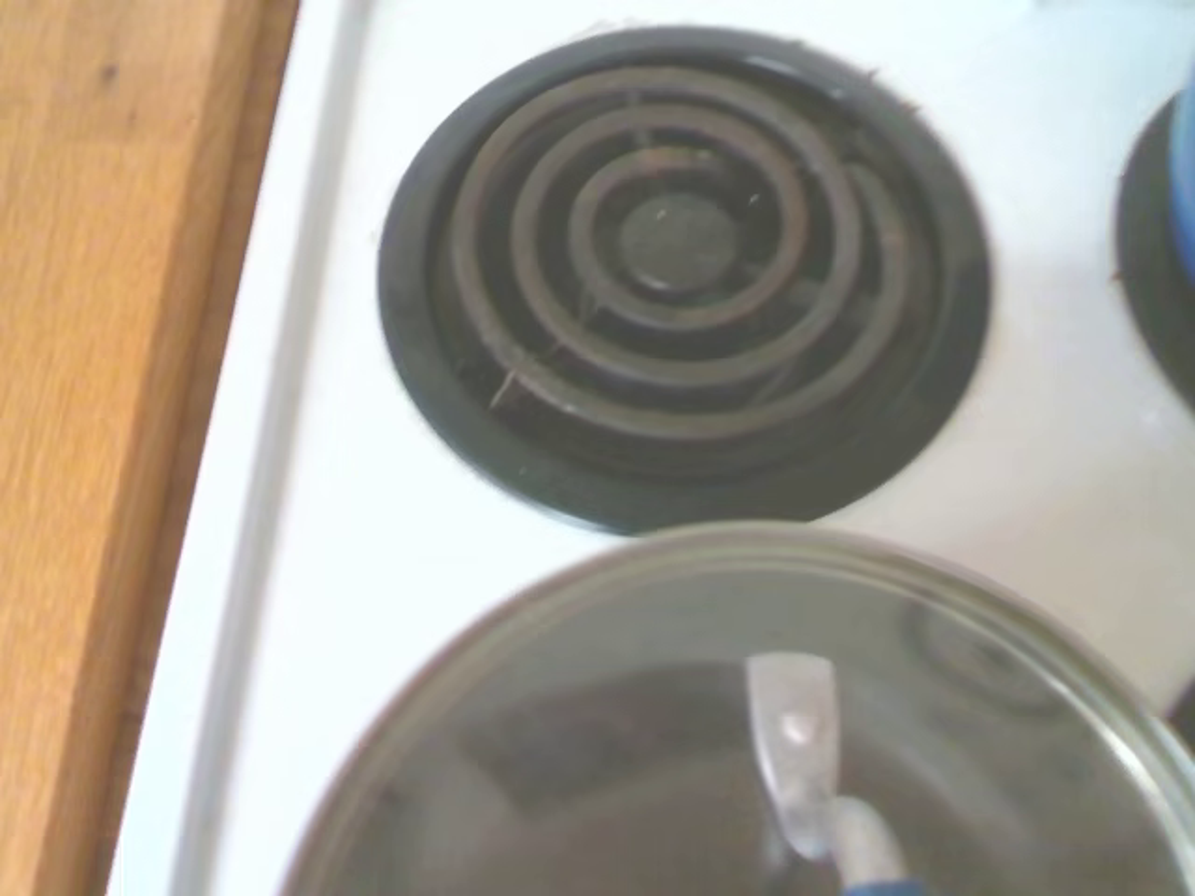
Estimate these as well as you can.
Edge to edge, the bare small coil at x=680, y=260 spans 14.6 cm.
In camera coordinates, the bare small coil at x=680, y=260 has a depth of 35.1 cm.
